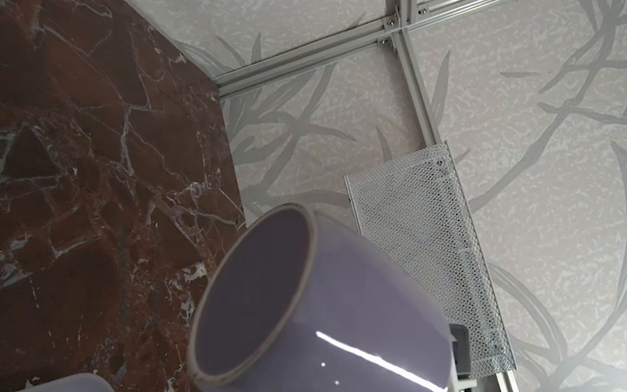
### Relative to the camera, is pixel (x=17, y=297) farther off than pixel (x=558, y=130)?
No.

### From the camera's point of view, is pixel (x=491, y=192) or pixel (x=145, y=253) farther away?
Pixel (x=491, y=192).

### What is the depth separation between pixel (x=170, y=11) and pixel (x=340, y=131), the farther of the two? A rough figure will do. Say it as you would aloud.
Thirteen centimetres.

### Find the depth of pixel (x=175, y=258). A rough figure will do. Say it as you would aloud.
Forty-five centimetres.

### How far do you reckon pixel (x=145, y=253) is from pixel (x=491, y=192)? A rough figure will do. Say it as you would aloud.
Fifty-six centimetres.

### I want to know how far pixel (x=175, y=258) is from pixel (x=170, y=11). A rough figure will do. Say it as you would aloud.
Thirty-seven centimetres.

